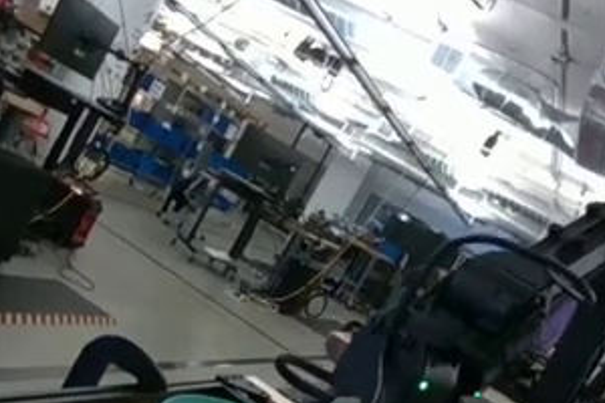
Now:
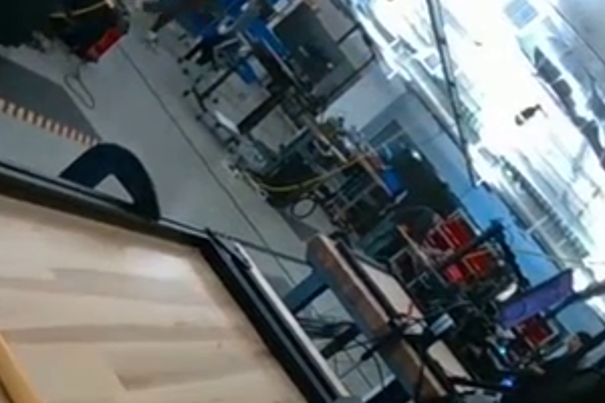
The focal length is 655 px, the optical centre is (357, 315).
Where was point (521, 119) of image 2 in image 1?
[486, 150]
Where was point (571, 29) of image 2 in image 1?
[498, 55]
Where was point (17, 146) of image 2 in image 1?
[35, 348]
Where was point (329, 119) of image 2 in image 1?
[311, 216]
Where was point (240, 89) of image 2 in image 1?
[221, 219]
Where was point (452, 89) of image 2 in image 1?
[413, 147]
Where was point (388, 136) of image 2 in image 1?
[371, 209]
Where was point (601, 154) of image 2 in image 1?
[573, 153]
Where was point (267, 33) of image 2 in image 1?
[226, 162]
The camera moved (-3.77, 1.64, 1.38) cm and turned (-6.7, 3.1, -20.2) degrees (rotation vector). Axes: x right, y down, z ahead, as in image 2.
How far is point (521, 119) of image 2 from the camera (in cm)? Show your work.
In image 1: (486, 150)
Lens distortion: small
Corrected for the turn = (486, 150) rotated by (6.7, -3.1, 20.2) degrees = (517, 120)
Parallax in x = 517 - 521 = -4 px, too small to triangulate
Estimated depth: about 495.9 cm
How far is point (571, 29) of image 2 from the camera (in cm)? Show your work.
In image 1: (498, 55)
Lens distortion: small
Corrected for the turn = (498, 55) rotated by (6.7, -3.1, 20.2) degrees = (565, 30)
Parallax in x = 565 - 571 = -6 px, too small to triangulate
Estimated depth: about 469.4 cm
